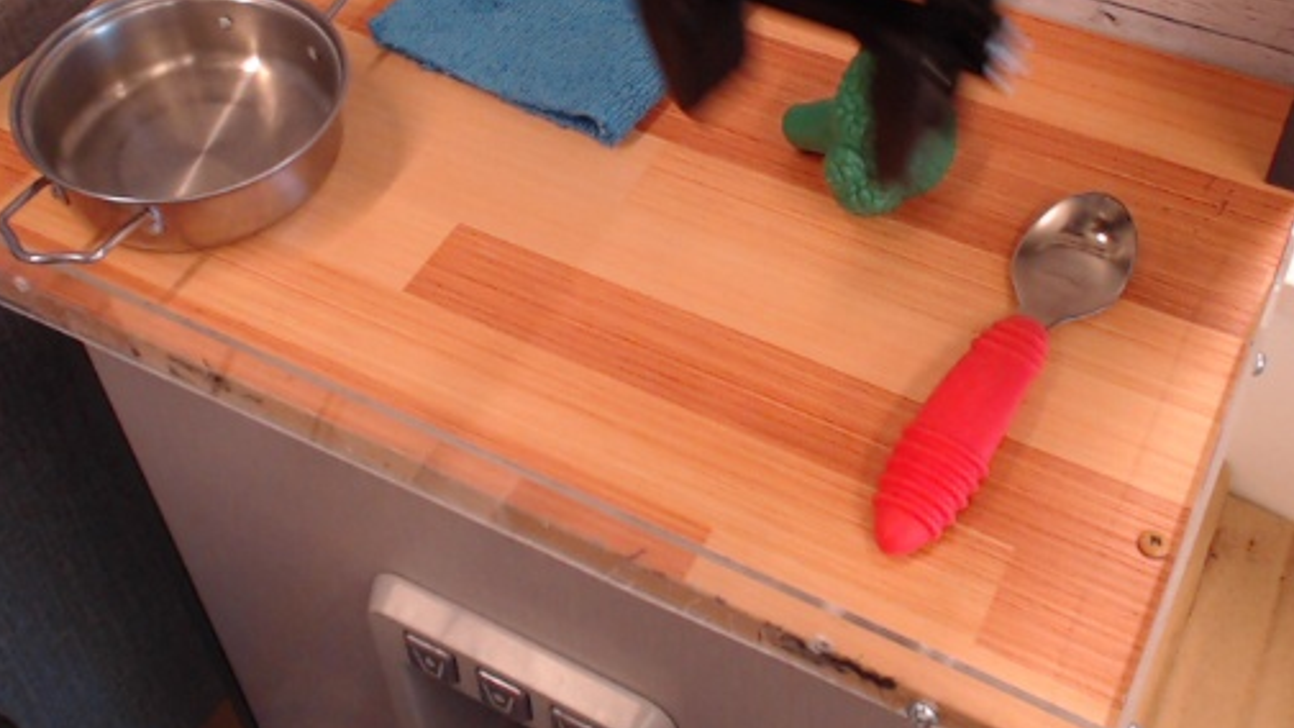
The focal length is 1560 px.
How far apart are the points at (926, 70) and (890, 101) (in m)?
0.02
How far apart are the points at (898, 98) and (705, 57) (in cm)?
6.3
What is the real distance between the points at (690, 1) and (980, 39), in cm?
7.4
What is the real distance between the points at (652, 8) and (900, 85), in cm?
6.7
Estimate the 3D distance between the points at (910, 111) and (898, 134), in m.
0.01
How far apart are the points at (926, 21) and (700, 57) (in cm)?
7.1
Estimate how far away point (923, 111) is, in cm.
34.7
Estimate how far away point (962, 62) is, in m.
0.34
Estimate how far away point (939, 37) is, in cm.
33.6
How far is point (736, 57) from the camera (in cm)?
40.8
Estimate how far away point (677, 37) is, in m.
0.38
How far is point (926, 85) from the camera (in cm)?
34.0
